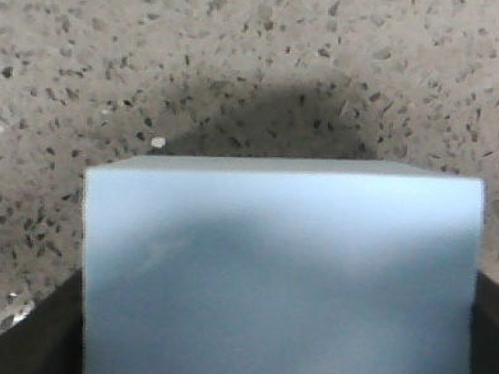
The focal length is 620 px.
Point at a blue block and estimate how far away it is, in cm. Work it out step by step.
Pixel: (277, 304)
Opposite edges: (86, 325), (469, 328)
Span in pixels = √((469 − 86)² + (328 − 325)²) = 383 px
True span ≈ 5.9 cm
Depth = focal length × true span / span in pixels = 620 × 5.9 / 383 = 9.6 cm
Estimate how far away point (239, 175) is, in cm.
9.5
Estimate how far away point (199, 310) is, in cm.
9.5
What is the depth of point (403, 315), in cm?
9.8
